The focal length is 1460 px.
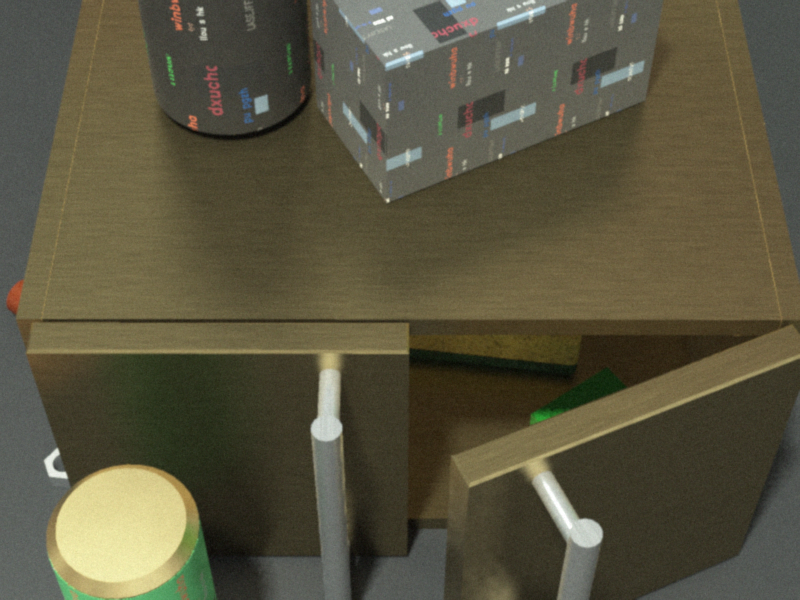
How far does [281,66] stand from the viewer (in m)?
0.57

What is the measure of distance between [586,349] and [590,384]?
34 millimetres

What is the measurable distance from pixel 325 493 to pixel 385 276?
0.08 m

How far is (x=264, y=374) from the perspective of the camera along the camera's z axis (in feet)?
1.76

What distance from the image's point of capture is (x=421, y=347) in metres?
0.70

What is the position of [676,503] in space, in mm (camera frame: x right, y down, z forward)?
(109, 80, 576)

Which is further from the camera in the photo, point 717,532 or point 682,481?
point 717,532

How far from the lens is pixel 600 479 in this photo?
53.1cm

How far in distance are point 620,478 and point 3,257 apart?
1.218ft

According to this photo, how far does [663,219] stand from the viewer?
567mm

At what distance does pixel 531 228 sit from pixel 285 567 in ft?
0.64

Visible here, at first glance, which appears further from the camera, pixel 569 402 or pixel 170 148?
pixel 569 402

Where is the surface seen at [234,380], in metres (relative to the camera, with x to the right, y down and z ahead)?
(-0.061, 0.030, 0.541)

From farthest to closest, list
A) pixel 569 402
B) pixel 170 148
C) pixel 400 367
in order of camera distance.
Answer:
pixel 569 402
pixel 170 148
pixel 400 367

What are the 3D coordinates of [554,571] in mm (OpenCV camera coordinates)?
(61, 107, 574)

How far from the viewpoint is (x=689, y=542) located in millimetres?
611

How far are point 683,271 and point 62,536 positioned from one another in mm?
246

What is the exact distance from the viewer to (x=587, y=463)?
51.7cm

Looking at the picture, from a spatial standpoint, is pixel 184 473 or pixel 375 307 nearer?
pixel 375 307

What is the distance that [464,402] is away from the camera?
0.69 meters

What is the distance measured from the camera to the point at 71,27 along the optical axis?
868mm

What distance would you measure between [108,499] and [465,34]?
0.683 ft

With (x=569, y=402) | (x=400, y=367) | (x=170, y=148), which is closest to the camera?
(x=400, y=367)
